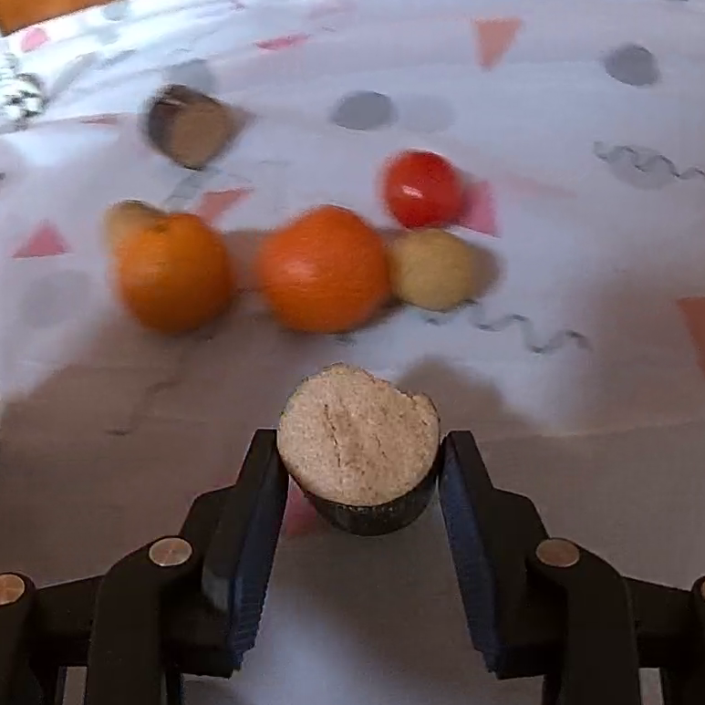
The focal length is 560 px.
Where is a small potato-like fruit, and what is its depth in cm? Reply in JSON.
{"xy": [431, 265], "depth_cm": 16.1}
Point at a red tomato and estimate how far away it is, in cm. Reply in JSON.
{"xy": [421, 188], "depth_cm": 18.7}
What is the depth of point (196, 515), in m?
0.088
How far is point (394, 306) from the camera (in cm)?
17.7
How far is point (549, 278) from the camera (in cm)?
17.6
